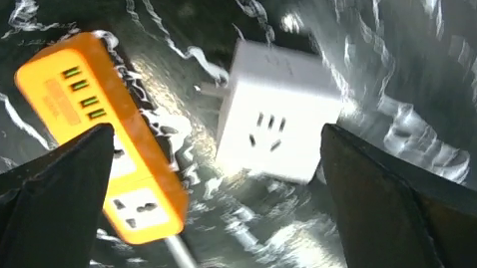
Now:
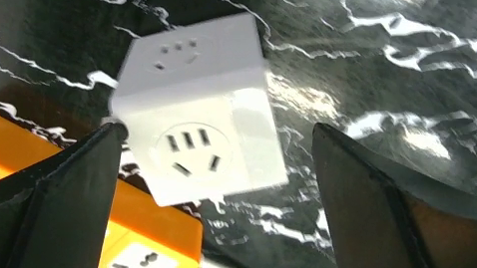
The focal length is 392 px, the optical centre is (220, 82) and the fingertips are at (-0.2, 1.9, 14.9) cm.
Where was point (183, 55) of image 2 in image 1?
[285, 69]
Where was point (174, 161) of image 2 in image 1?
[251, 132]
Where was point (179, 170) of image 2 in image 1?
[250, 140]
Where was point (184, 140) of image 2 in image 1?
[268, 121]
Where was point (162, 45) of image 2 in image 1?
[266, 54]
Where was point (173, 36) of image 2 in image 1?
[271, 51]
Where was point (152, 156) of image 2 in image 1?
[239, 121]
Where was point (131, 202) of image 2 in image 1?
[155, 159]
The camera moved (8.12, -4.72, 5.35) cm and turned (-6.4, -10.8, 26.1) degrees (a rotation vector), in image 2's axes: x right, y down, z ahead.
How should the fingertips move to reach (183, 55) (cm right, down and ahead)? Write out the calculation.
In image 1: (285, 69)
Lens distortion: small
Without the rotation = (285, 69) rotated by (6.4, 10.8, -26.1) degrees = (340, -22)
Disparity in x = 340 − 183 = 157 px
Pixels from centre = 340 − 220 = 120 px
Depth = (focal length × move right − pixels from centre × move ahead) / disparity = (392 × 8.12 − 120 × 5.35) / 157 = (3183.04 − 642) / 157 = 2541.04 / 157 = 16.2 cm
Right of the camera = (x − centre x) × depth / focal length = (183 − 220) × 16.2 / 392 = -1.5 cm
Down from the camera = (y − centre y) × depth / focal length = (55 − 82) × 16.2 / 392 = -1.1 cm
Offset = (right, down, depth) − fingertips = (-1.5, -1.1, 16.2) − (-0.2, 1.9, 14.9) = (-1.3, -3.0, 1.3) cm
Between the fingers? no
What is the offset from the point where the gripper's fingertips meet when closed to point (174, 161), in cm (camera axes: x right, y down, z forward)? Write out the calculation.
In image 1: (251, 132)
Lens distortion: small
Without the rotation = (251, 132) rotated by (6.4, 10.8, -26.1) degrees = (334, 54)
Disparity in x = 334 − 174 = 160 px
Pixels from centre = 334 − 220 = 114 px
Depth = (focal length × move right − pixels from centre × move ahead) / disparity = (392 × 8.12 − 114 × 5.35) / 160 = (3183.04 − 609.9) / 160 = 2573.14 / 160 = 16.1 cm
Right of the camera = (x − centre x) × depth / focal length = (174 − 220) × 16.1 / 392 = -1.9 cm
Down from the camera = (y − centre y) × depth / focal length = (161 − 82) × 16.1 / 392 = 3.2 cm
Offset = (right, down, depth) − fingertips = (-1.9, 3.2, 16.1) − (-0.2, 1.9, 14.9) = (-1.7, 1.3, 1.2) cm
Between the fingers? maybe
